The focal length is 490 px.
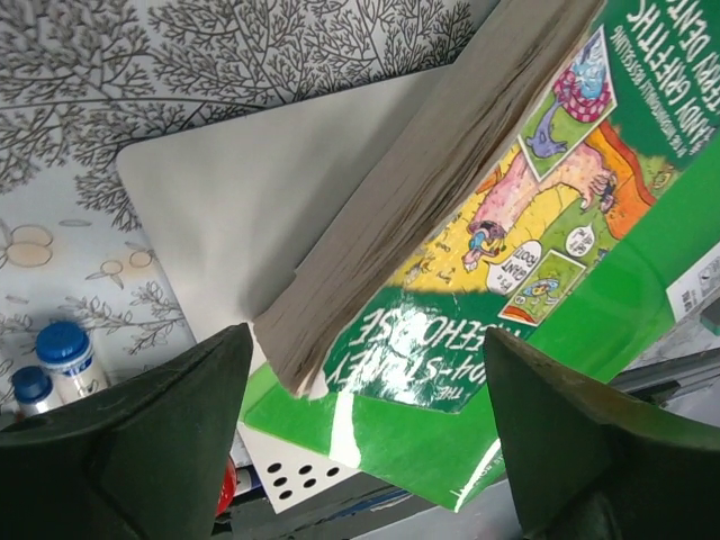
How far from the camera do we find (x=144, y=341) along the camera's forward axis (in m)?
0.184

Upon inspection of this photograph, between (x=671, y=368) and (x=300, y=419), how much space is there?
0.560m

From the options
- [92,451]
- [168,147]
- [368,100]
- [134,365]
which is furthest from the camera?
[134,365]

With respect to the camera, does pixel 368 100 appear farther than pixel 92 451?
Yes

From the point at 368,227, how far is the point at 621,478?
114 millimetres

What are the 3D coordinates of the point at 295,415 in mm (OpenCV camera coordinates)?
(-32, 72, 240)

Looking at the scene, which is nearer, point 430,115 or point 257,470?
point 430,115

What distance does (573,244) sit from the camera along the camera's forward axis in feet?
0.699

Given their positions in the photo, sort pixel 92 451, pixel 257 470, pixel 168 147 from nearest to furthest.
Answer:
pixel 92 451 → pixel 168 147 → pixel 257 470

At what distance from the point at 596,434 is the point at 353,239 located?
0.109 meters

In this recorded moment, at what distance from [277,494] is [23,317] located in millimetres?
174

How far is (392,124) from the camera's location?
0.556ft

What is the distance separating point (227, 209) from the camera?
0.161m

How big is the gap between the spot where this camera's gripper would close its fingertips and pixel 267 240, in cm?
5.5

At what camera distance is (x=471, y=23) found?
0.523ft

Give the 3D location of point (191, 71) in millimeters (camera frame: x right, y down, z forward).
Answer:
(-45, -54, 131)

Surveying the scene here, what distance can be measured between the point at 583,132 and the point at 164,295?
0.524 ft

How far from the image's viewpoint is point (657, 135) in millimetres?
193

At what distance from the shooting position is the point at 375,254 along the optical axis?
0.528 feet

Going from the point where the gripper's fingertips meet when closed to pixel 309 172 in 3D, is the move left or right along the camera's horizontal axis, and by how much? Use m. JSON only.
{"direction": "left", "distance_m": 0.019}

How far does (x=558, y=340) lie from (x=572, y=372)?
0.738 ft

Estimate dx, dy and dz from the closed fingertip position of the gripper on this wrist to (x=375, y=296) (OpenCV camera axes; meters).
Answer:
(0.003, -0.011, 0.013)

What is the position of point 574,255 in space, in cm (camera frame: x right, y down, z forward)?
(9.9, -0.6, 21.9)

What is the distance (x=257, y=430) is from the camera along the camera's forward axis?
0.234 meters

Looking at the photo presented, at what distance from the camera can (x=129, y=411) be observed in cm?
8.1

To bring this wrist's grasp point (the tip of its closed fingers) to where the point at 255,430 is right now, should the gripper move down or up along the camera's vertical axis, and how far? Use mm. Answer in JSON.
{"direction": "down", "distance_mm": 57}

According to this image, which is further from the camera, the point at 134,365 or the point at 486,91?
the point at 134,365
